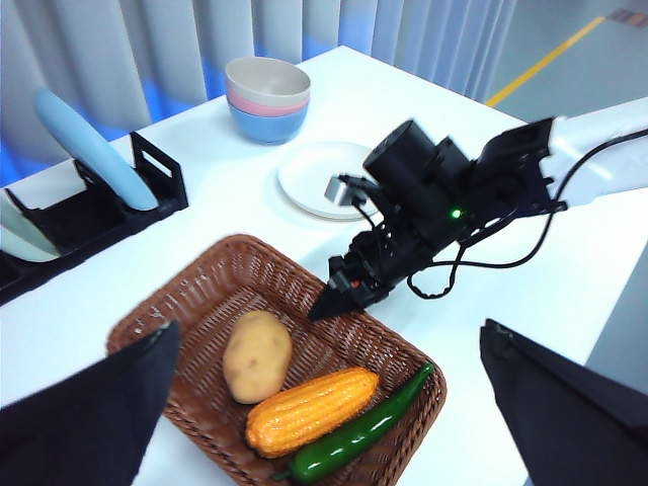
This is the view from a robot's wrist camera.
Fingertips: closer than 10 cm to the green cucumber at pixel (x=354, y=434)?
no
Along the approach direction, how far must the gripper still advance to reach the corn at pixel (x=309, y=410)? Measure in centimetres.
23.7 cm
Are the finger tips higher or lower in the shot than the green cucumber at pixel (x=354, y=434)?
higher
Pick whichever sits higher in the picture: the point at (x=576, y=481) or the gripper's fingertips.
the gripper's fingertips
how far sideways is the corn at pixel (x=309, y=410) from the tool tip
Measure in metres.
0.021 m left
